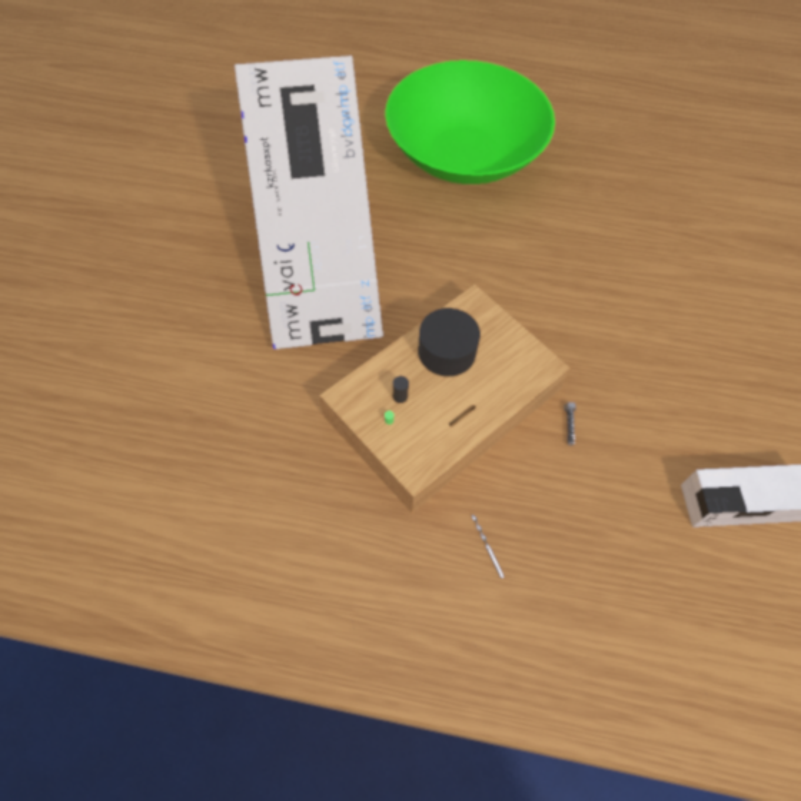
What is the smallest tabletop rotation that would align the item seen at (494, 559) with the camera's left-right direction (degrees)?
approx. 68°
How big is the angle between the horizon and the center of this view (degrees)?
approx. 61°
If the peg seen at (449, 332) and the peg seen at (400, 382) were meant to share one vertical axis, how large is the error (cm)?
approx. 5.7 cm
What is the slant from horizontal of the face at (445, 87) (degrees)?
approx. 54°
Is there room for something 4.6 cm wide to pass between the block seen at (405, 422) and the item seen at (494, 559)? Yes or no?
no
